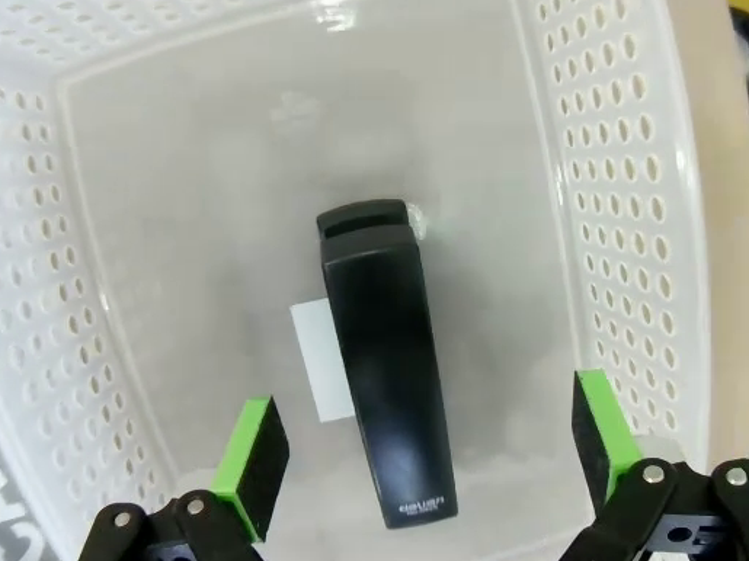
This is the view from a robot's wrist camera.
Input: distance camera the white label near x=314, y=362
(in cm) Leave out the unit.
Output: 20.1
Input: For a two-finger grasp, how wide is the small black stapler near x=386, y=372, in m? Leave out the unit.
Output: 0.028
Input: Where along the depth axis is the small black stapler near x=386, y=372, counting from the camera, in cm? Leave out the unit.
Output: 15.9
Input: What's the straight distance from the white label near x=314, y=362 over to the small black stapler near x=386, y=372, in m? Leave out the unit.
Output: 0.051
